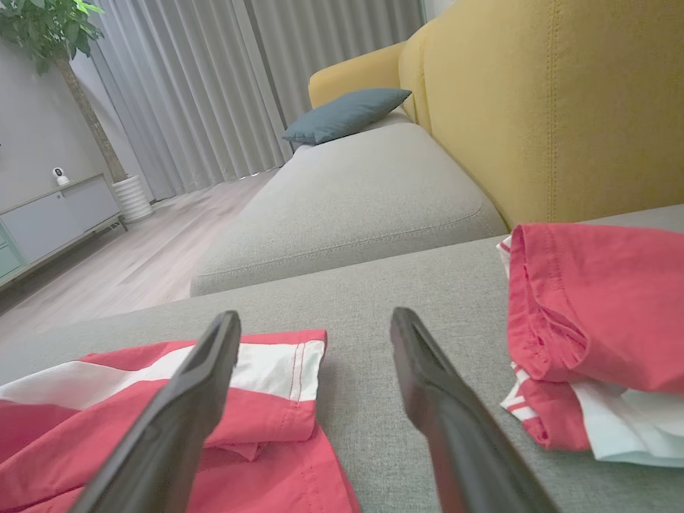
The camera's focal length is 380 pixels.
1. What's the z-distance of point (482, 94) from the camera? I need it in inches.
That's 26 inches.
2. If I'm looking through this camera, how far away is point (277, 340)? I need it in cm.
It's roughly 24 centimetres from the lens.
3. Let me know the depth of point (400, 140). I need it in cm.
About 117 centimetres from the camera.
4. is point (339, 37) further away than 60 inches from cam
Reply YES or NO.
YES
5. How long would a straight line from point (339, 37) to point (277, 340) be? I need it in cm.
roughly 371 centimetres
